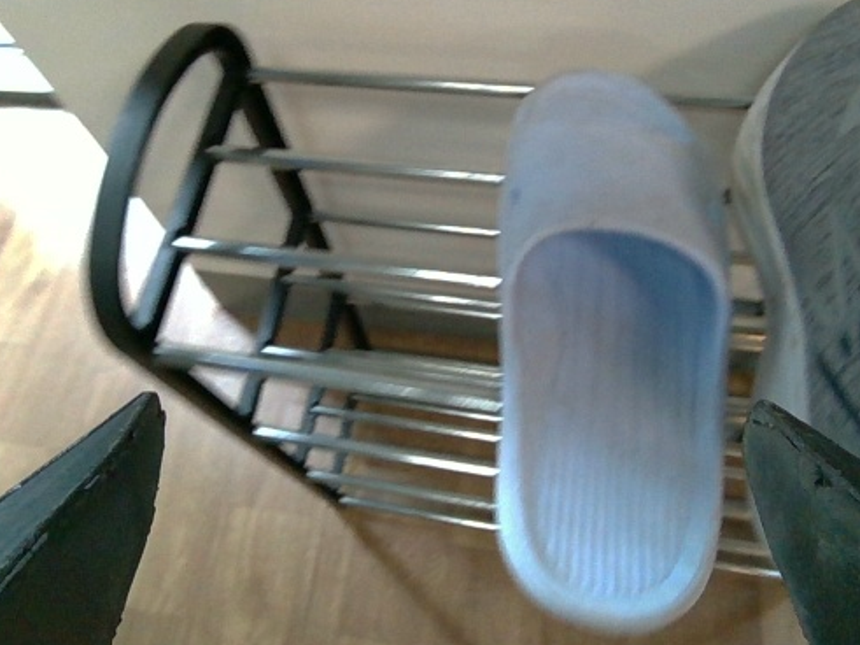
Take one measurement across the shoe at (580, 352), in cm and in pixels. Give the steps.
Real size ≈ 8.1 cm
Edges: (501, 352), (725, 354)
Apparent size = √((725 - 501)² + (354 - 352)²) = 224 px
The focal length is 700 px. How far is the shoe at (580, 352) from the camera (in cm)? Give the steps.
Distance from the camera = focal length × real size / apparent size = 700 × 8.1 / 224 = 25.3 cm
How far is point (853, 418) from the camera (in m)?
0.24
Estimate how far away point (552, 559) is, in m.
0.23
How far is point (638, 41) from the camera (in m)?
0.35
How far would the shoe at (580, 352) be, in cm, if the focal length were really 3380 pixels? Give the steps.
Distance from the camera = focal length × real size / apparent size = 3380 × 8.1 / 224 = 122.2 cm
